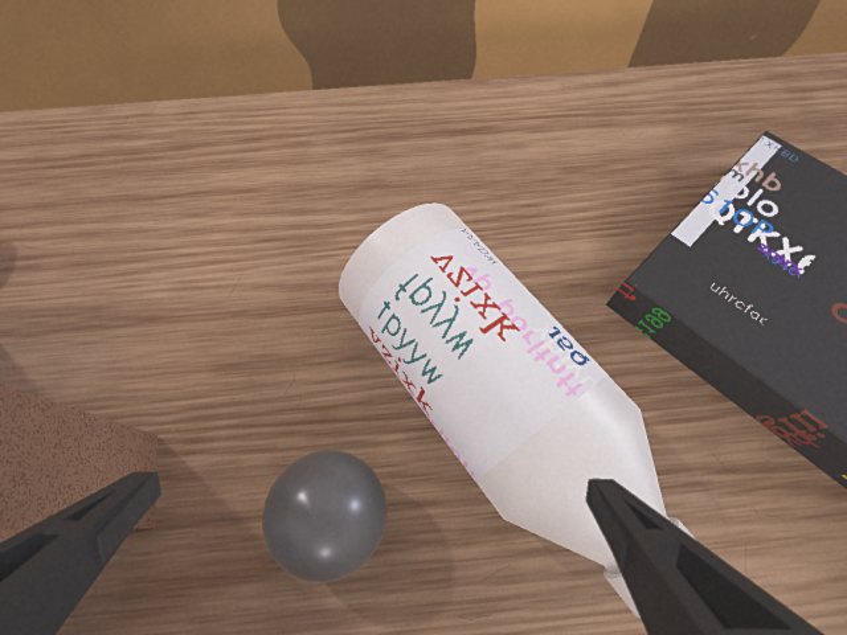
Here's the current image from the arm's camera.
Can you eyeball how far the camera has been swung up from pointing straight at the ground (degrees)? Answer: roughly 25 degrees
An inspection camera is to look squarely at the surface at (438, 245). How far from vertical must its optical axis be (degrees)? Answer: roughly 11 degrees
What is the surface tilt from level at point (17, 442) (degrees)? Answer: roughly 90 degrees
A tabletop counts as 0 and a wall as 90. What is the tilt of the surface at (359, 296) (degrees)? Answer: roughly 61 degrees
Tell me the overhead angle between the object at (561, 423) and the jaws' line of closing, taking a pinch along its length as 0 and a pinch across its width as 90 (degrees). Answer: roughly 53 degrees
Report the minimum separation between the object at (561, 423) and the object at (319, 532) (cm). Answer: roughly 2.7 cm
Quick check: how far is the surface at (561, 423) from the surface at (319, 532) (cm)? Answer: roughly 8.1 cm
